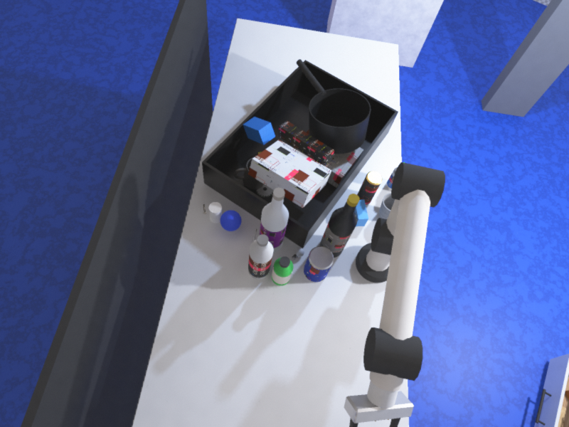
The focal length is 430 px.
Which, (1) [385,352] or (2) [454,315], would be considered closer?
(1) [385,352]

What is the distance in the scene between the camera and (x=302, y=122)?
1.63m

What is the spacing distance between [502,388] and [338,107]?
1.40 m

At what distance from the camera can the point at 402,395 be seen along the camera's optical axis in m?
1.02

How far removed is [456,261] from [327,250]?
1147 mm

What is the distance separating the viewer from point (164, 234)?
1.71m

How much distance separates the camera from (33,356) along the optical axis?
1735 millimetres

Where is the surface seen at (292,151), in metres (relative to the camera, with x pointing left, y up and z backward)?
(-0.026, 0.199, -1.386)

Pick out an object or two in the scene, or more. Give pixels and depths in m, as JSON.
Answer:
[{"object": "box", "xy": [259, 130], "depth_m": 1.383}, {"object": "bottle", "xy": [260, 257], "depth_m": 1.178}, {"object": "pot", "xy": [337, 114], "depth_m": 1.549}]

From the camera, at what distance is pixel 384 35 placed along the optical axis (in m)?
2.61

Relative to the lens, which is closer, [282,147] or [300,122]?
[282,147]

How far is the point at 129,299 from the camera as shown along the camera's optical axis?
1.37 metres

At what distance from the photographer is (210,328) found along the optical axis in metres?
1.23

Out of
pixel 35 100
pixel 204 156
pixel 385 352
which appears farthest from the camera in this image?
pixel 35 100

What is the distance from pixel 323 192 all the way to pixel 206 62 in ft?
3.23

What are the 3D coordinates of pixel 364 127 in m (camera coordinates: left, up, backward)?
(-0.258, 0.276, -1.396)

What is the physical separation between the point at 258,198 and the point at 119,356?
25.97 inches

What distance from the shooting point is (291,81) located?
63.00 inches
